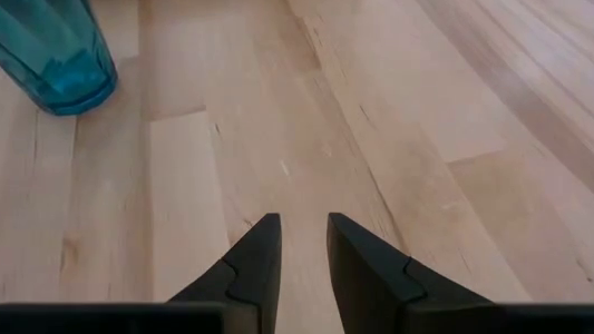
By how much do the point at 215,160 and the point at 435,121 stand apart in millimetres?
148

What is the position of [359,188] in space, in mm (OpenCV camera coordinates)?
(36, 13, 216)

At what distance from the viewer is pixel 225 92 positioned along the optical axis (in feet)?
0.857

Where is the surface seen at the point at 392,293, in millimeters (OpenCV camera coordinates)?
(17, 22, 65)

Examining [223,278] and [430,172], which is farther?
[430,172]

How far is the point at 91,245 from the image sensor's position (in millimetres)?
192

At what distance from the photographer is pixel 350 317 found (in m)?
0.088

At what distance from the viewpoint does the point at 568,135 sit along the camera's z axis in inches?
9.57

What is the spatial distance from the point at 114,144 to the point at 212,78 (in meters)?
0.086

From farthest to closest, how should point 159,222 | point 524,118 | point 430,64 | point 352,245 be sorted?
point 430,64 → point 524,118 → point 159,222 → point 352,245

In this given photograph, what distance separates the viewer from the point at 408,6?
328mm

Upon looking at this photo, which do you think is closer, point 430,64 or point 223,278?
point 223,278

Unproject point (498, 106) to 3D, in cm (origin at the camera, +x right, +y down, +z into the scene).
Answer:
(13.9, -4.2, 25.7)

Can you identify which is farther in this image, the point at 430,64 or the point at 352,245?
the point at 430,64

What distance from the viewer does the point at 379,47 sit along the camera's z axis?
0.960 ft

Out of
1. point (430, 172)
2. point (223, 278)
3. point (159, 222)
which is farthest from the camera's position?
point (430, 172)

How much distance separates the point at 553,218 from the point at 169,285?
0.210 meters

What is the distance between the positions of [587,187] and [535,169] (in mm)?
28

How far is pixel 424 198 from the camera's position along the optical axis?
0.699 feet

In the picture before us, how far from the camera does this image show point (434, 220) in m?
0.205

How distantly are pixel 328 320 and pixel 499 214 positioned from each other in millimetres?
114

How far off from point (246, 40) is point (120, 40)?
0.354ft

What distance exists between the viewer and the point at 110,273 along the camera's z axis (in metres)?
0.183
